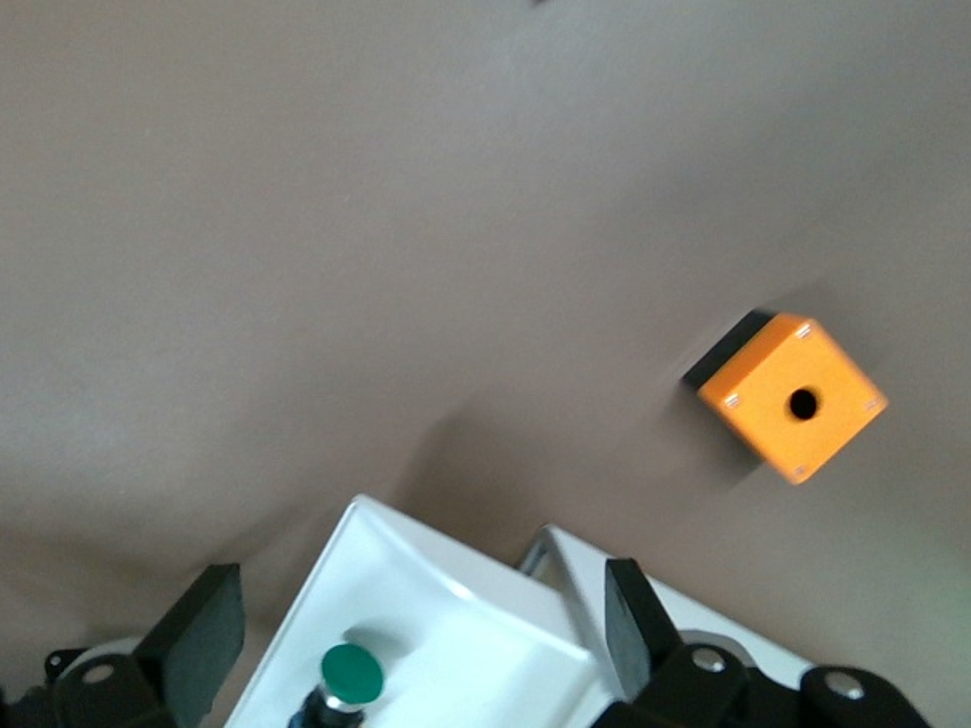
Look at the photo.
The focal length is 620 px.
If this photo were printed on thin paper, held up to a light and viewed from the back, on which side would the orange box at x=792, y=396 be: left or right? Left
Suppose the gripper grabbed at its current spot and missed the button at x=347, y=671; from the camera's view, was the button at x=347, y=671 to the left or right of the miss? Left
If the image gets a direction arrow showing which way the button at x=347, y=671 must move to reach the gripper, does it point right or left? Right
